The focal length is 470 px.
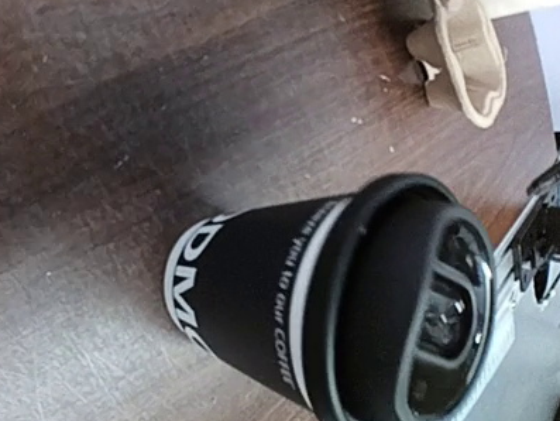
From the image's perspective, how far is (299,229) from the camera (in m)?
0.140

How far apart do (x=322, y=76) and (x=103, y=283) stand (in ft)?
0.561

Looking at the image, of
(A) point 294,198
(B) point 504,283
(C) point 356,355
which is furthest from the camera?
(B) point 504,283

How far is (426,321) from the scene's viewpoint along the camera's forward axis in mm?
127

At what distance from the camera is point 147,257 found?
0.200 metres

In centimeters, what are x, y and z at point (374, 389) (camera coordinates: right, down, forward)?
(2.5, 4.5, 11.4)

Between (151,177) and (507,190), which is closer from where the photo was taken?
(151,177)

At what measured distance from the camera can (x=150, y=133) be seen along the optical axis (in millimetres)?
200

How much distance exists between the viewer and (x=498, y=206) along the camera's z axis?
46.1cm

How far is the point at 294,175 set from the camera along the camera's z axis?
0.848ft

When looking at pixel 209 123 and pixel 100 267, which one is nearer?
pixel 100 267

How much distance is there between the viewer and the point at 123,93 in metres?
0.190

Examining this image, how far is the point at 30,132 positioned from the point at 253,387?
168 millimetres

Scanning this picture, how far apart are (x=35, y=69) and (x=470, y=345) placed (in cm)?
18.6

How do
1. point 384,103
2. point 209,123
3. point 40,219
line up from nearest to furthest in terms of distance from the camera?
point 40,219, point 209,123, point 384,103

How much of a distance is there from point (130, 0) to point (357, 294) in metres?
0.160

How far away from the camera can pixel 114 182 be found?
0.189 meters

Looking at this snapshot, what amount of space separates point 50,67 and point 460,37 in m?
0.322

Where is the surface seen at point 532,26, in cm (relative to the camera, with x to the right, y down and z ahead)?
(36.3, -25.9, 58.0)

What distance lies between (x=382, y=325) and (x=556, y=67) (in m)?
0.688

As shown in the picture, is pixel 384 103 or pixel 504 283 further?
pixel 504 283

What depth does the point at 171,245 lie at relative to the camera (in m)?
0.208

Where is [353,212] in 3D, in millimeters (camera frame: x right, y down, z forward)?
(20, 1, 128)
